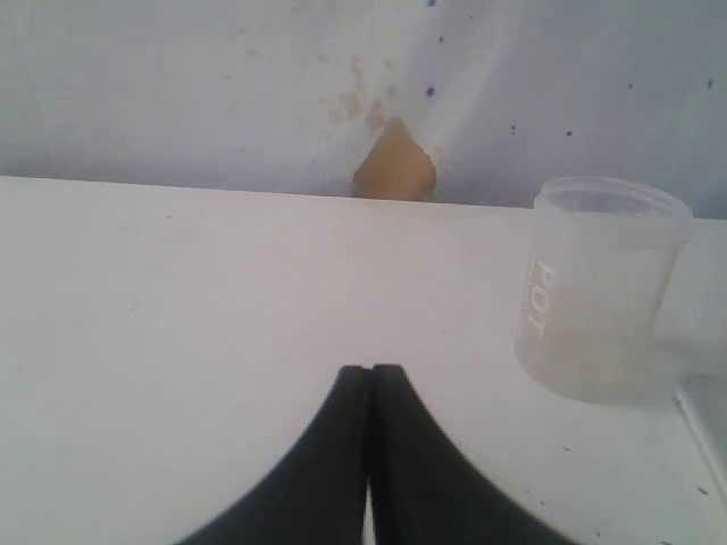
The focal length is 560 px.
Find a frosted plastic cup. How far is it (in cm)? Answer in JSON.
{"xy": [609, 235], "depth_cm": 33.9}
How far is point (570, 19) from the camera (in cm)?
58.8
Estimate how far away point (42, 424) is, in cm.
35.0
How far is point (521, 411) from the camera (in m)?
0.373
